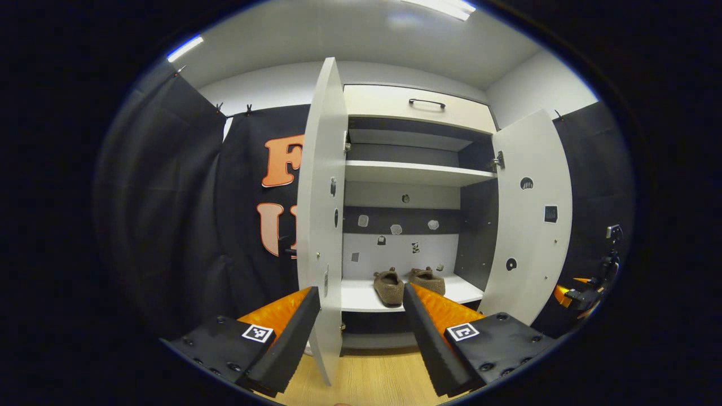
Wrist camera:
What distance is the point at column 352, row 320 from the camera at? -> 60.1 centimeters.
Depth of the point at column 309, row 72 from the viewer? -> 104.6 centimeters.
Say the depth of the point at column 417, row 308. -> 10.0 centimeters.
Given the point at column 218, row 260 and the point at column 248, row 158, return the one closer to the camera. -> The point at column 218, row 260.
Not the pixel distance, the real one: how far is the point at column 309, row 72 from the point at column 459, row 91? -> 136.1 centimeters.
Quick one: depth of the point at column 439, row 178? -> 59.4 centimeters.
